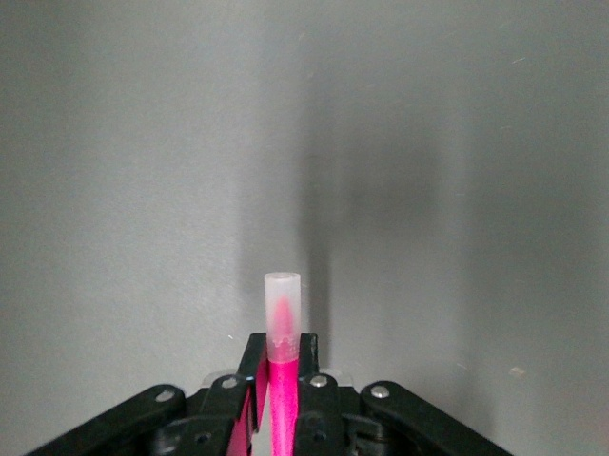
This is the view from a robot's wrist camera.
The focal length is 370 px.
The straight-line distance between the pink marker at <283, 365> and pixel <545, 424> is twenty-six centimetres.
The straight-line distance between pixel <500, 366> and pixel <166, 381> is twenty-five centimetres.
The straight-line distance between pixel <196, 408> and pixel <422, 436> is seven centimetres.
